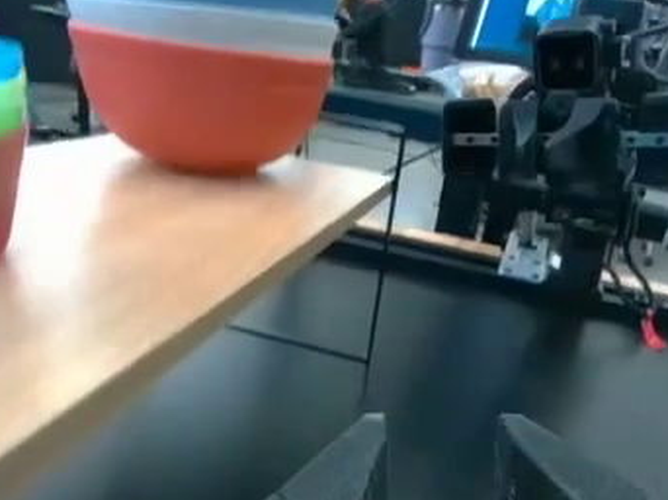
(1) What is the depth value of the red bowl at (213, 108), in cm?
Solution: 32.4 cm
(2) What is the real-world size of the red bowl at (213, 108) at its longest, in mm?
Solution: 124 mm
